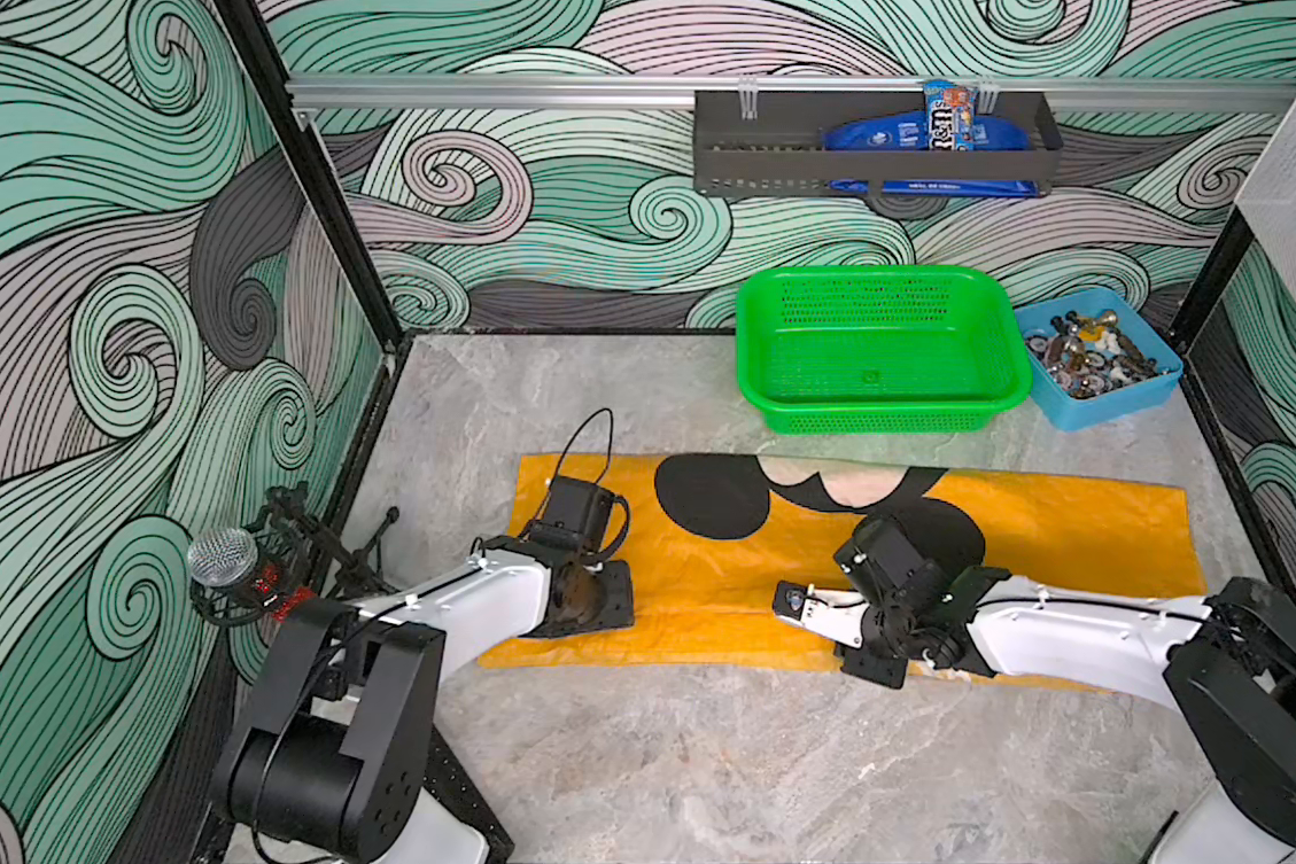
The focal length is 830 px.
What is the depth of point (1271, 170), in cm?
94.8
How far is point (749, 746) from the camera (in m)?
0.856
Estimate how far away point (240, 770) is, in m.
0.452
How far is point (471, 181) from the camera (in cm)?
109.1
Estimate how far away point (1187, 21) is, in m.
0.927
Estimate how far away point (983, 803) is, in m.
0.819
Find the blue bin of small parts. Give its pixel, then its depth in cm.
(1094, 357), 119.9 cm
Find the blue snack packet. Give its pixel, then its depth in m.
(951, 118), 0.915 m
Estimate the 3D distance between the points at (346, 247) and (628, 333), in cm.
39.8
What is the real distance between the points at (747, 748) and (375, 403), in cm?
74.1
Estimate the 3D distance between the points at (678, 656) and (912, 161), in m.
0.605
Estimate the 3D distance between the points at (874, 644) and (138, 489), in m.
0.698
